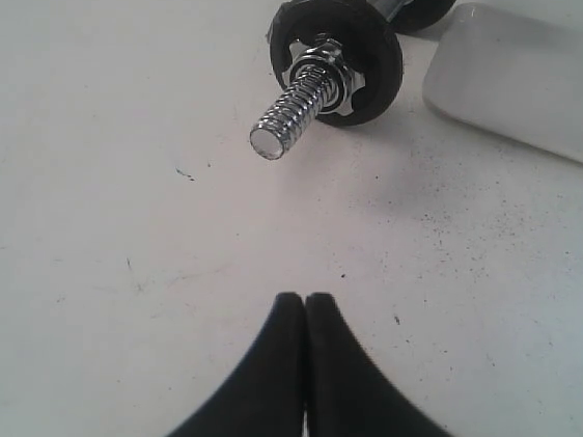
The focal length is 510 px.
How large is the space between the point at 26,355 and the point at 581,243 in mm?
301

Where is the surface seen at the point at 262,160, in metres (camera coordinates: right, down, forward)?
(-0.018, -0.037, 0.320)

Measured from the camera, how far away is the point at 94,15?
0.412 m

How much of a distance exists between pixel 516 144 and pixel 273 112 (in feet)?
0.661

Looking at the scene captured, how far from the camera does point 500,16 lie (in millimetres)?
494

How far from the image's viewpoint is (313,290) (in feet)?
0.857

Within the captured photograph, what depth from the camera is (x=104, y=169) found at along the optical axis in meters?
0.299

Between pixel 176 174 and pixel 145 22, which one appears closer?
pixel 176 174

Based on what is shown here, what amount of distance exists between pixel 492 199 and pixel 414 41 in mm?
196

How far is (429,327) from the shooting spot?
252 mm

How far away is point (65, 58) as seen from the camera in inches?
14.41

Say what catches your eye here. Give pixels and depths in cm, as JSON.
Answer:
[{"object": "dumbbell bar", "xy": [297, 113], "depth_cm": 26.6}, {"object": "tray", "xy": [527, 92], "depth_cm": 41.0}]

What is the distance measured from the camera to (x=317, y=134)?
13.58 inches

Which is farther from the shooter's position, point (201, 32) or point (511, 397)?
point (201, 32)

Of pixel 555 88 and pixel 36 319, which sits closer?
pixel 36 319

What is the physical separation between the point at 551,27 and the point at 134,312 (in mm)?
470

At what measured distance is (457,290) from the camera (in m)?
0.269

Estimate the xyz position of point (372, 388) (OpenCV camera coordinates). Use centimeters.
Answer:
(1.2, 2.5, 7.8)
